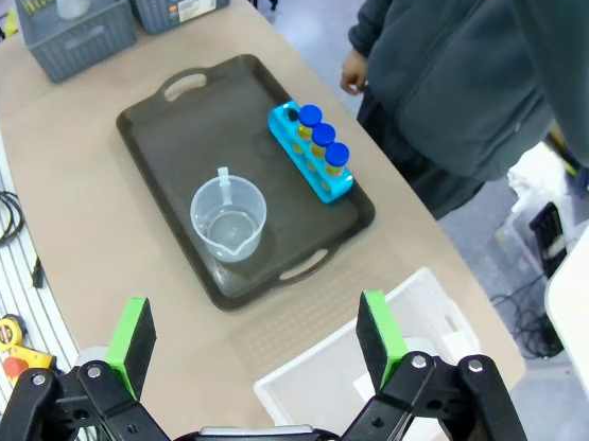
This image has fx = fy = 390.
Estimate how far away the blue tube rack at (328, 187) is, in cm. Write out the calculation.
Real size ≈ 17.5 cm
Edge pixels: (276, 107), (342, 194)
Size in pixels = sqrt((342 - 276)^2 + (194 - 107)^2) = 109 px
Distance = focal length * real size / size in pixels = 390 * 17.5 / 109 = 62.6 cm
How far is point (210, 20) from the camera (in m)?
0.768
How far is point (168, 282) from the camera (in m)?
0.563
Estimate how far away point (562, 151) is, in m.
1.581
